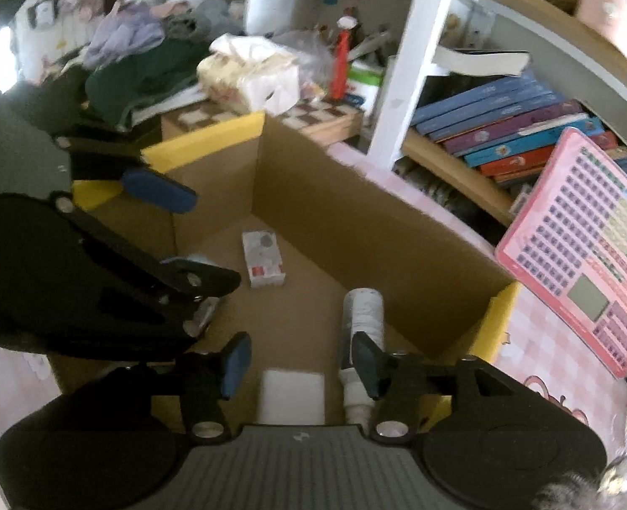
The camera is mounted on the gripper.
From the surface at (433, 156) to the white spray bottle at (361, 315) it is 31.6 cm.
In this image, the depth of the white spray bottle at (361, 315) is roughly 23.1 cm.
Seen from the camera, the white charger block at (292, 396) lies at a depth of 18.6 cm.
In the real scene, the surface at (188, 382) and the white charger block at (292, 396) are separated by 12.8 cm, point to point.
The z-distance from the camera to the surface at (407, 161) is 47.0 cm.
